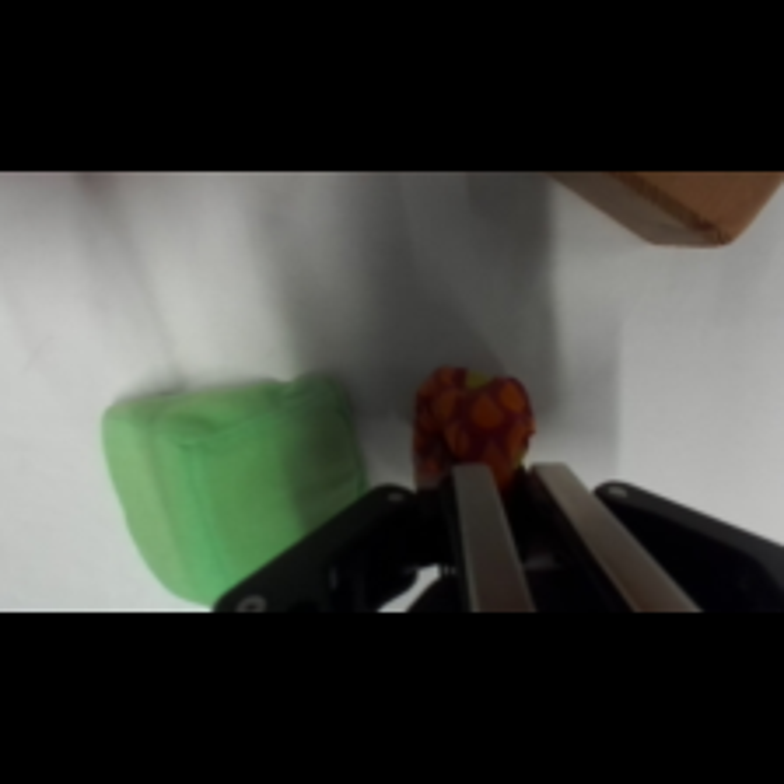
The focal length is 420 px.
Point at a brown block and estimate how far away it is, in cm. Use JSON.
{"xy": [691, 201], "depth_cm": 11.6}
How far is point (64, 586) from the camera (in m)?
0.206
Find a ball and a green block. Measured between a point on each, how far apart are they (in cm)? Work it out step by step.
Ball: pixel (470, 421), depth ≈ 12.9 cm
Green block: pixel (236, 481), depth ≈ 14.2 cm
Offset in the image plane ≈ 7.9 cm
Depth offset = 14.2 - 12.9 = 1.3 cm
Distance = √(offset in the image plane² + depth offset²) = √(7.9² + 1.3²) = 8.0 cm
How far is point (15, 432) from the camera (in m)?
0.179
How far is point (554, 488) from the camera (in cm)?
10.4
